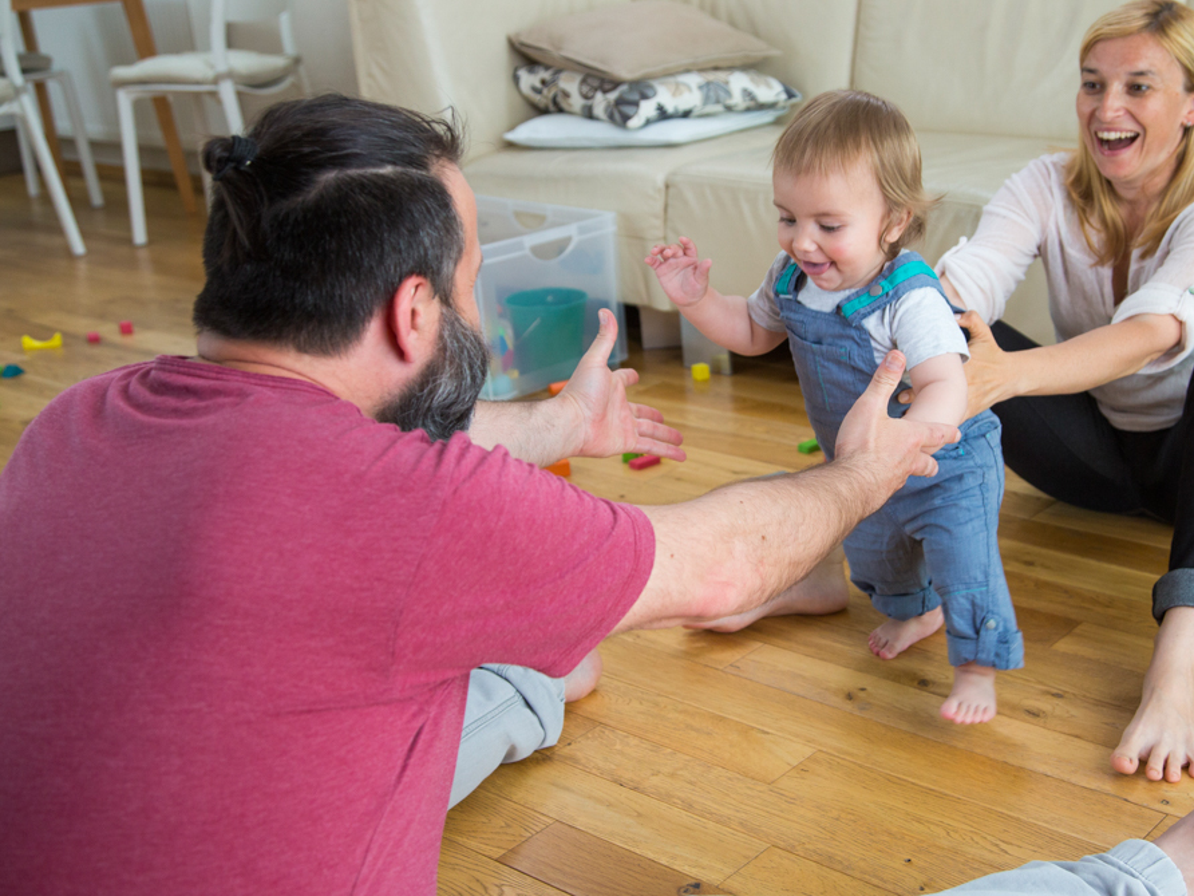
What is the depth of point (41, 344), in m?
3.119
